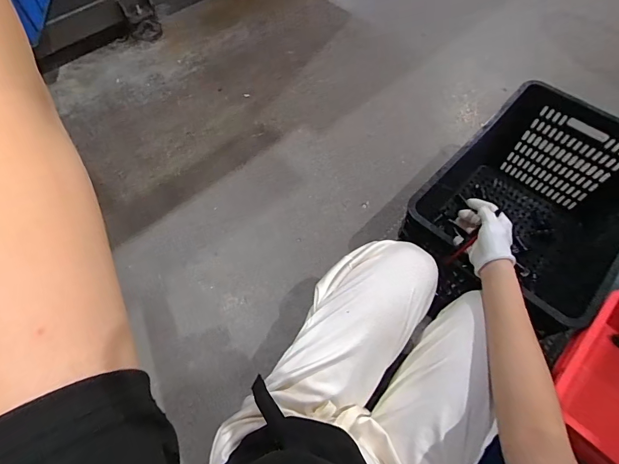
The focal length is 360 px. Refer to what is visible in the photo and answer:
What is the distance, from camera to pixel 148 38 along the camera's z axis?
146.7cm

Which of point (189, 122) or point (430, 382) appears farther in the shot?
point (189, 122)

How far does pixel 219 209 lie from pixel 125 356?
98.2cm

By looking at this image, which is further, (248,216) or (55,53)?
(55,53)

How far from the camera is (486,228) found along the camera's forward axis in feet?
1.899

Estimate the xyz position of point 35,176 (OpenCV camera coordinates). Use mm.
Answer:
(-109, -22, 139)

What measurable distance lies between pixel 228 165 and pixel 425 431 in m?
0.931

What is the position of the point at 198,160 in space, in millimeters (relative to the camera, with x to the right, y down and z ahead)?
(-368, -236, 1173)

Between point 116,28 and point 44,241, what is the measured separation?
1.661 meters

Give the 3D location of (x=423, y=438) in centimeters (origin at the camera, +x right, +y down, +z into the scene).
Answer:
(15.9, 29.1, 51.5)

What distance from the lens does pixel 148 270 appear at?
38.77 inches

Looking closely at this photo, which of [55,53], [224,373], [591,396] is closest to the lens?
[591,396]

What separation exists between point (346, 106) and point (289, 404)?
1101 mm

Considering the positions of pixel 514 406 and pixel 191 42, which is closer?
pixel 514 406

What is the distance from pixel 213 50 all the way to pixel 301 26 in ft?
1.313

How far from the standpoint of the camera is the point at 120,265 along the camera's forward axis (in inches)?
38.54

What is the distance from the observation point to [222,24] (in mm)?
1606

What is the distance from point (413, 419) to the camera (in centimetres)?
53.1

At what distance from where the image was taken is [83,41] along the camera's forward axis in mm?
1395

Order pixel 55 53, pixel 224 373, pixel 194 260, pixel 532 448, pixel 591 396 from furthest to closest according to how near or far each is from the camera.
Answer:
pixel 55 53
pixel 194 260
pixel 224 373
pixel 591 396
pixel 532 448

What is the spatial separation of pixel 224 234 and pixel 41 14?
1053mm

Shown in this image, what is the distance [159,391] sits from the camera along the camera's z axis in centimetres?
85.4

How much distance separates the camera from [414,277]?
563 millimetres
